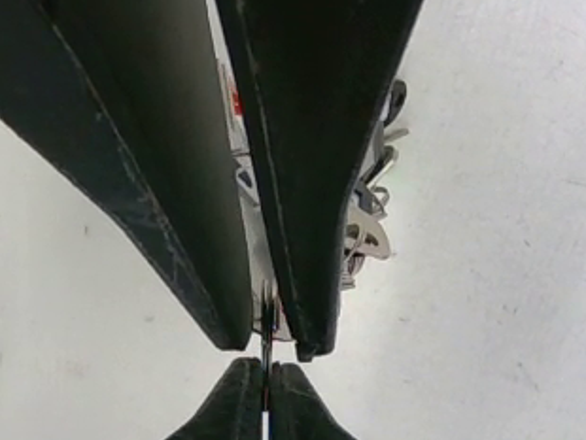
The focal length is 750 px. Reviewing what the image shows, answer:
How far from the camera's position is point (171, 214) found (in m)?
0.09

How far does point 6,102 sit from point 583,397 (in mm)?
388

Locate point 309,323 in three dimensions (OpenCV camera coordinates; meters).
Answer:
(0.002, 0.016, 0.113)

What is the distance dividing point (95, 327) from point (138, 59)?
1.086ft

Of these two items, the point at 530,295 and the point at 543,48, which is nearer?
the point at 543,48

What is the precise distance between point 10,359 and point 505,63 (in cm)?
29.6

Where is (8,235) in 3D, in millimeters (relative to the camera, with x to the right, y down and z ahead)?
(-144, 8, 373)

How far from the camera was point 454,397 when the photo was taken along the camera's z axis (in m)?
0.40

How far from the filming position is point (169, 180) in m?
0.09

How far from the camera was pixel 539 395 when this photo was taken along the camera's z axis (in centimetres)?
39.8

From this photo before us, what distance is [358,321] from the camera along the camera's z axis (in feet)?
1.26

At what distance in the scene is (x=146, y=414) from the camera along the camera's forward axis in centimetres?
41.4

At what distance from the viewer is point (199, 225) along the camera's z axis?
0.10 m

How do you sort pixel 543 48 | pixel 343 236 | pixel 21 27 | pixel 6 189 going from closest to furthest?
pixel 21 27
pixel 343 236
pixel 543 48
pixel 6 189

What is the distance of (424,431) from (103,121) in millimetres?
369

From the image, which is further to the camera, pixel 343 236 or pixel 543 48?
pixel 543 48

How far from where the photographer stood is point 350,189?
0.291ft

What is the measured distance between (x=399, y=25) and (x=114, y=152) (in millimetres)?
34

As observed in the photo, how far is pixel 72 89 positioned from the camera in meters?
0.07

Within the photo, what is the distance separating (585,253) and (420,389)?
0.11 metres

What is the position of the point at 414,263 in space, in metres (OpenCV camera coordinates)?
(0.060, 0.022, 0.370)

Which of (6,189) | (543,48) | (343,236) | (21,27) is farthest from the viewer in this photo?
(6,189)

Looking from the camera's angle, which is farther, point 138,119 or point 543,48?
point 543,48
